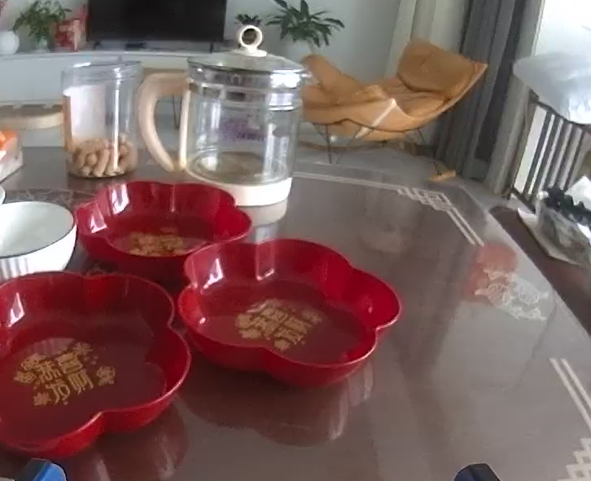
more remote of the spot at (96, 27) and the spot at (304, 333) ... the spot at (96, 27)
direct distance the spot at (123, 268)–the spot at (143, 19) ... 285cm
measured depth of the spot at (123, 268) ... 43cm
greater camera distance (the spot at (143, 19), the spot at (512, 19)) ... the spot at (143, 19)
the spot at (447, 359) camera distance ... 42cm
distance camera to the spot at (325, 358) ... 38cm
